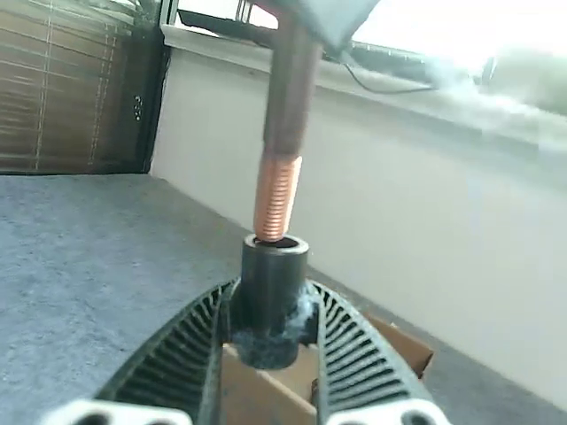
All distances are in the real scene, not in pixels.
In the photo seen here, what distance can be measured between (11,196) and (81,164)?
175mm

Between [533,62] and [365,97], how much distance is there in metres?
0.180

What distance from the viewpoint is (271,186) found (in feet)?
0.334

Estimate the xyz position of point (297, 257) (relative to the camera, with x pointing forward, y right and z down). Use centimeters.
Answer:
(10.7, 0.1, 1.2)

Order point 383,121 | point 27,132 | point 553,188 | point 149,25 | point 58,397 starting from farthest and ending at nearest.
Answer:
point 149,25 → point 27,132 → point 383,121 → point 553,188 → point 58,397

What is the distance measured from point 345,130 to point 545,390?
36.6 cm

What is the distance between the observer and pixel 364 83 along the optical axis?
0.490 meters

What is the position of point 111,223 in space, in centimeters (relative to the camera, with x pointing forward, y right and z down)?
(52.2, -23.8, 1.4)

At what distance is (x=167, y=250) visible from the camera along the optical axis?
49.4 centimetres

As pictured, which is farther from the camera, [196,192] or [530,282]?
[196,192]

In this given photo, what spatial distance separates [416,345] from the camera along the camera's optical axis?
1.151 ft

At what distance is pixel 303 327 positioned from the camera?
109 millimetres

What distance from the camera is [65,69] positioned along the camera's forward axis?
1.993 feet

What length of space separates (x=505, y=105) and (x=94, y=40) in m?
0.590

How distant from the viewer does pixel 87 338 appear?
31.8 cm

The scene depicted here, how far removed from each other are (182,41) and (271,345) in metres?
0.672

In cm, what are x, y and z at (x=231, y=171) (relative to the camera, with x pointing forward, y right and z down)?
(63.8, -10.0, -6.6)

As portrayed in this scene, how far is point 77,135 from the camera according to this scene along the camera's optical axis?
659mm

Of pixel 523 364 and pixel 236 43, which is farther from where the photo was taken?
pixel 236 43

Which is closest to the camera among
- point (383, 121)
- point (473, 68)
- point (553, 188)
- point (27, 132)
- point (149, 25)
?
point (553, 188)

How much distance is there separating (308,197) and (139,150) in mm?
374

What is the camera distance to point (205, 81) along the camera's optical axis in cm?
65.7

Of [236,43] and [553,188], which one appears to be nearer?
[553,188]
